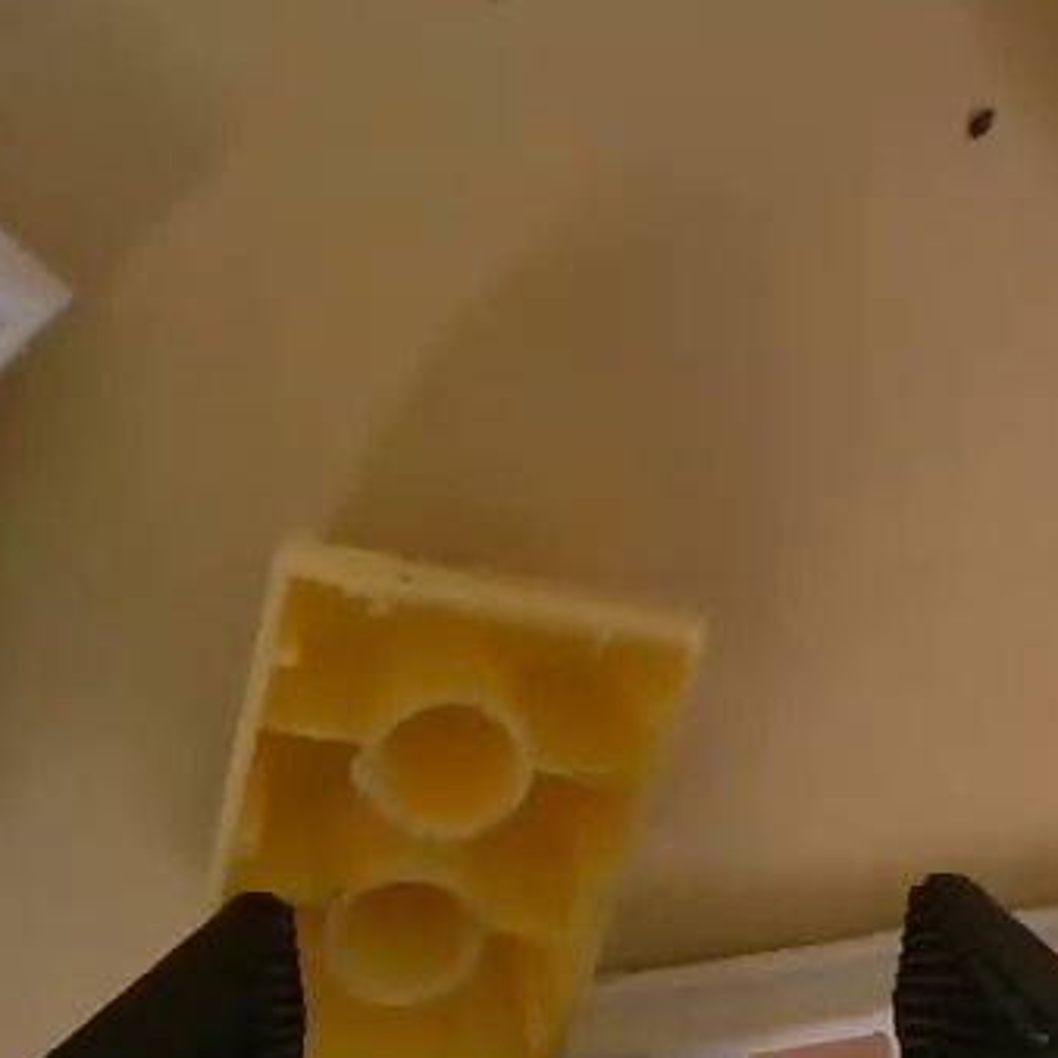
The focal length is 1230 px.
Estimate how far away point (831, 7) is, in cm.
9.7
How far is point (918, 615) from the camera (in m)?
0.12
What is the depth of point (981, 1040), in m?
0.08
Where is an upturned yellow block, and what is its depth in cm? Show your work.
Location: (471, 862)
Opposite edges: (227, 794), (618, 880)
Size in pixels = √((618 − 227)² + (880 − 794)²) = 400 px
Actual size ≈ 3.2 cm
Distance from the camera = focal length × actual size / size in pixels = 1230 × 3.2 / 400 = 9.8 cm
